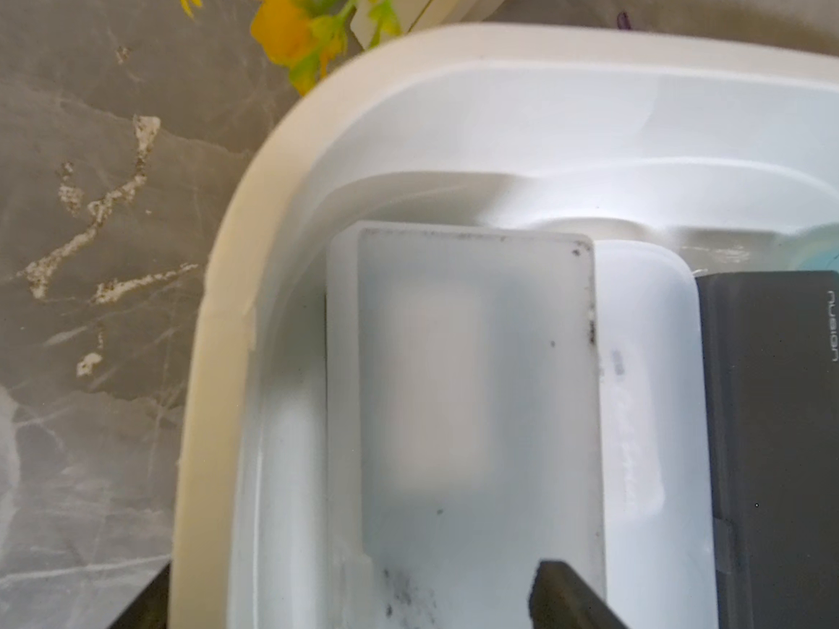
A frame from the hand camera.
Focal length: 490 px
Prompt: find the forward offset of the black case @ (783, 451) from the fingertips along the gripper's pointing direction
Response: Around 9 cm

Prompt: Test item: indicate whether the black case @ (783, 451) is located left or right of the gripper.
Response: Right

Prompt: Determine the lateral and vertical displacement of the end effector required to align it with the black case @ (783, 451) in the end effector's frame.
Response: Right 17 cm, down 5 cm

